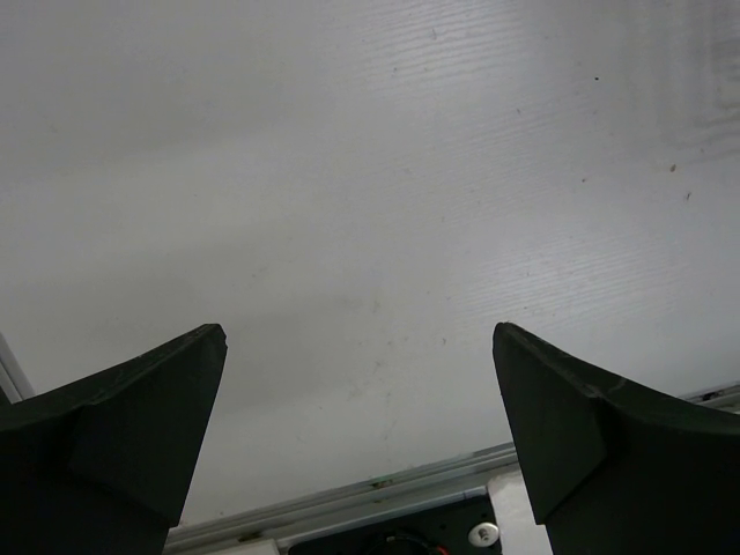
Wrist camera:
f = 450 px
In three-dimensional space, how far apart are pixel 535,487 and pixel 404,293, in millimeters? Roughly 246 mm.
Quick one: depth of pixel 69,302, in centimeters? Looks like 33.7 cm.
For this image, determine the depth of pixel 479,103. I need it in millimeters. Close to 317 mm.
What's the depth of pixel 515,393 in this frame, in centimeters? Estimated at 12.9 cm.
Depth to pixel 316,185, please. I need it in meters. Looks like 0.326 m.
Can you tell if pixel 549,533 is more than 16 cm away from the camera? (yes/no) no
